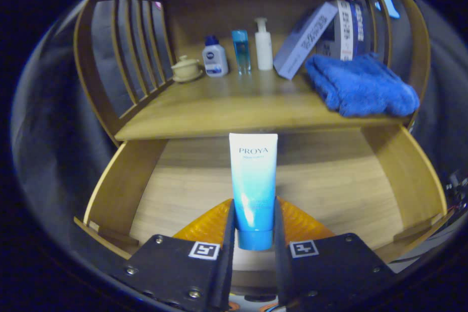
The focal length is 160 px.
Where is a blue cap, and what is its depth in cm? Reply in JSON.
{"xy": [211, 41], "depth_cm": 33.4}
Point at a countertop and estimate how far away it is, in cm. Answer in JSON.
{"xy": [211, 111], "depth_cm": 25.4}
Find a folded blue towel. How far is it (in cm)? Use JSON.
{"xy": [362, 84], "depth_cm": 18.0}
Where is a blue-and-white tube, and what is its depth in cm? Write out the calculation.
Pixel: (253, 177)
Opposite edges: (233, 191), (275, 192)
Size in pixels = √((275 − 233)² + (192 − 191)²) = 42 px
Actual size ≈ 3.3 cm
Depth = focal length × actual size ÷ size in pixels = 160 × 3.3 ÷ 42 = 12.6 cm
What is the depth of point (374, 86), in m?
0.176
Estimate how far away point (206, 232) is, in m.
0.083
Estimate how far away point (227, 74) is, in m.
0.422
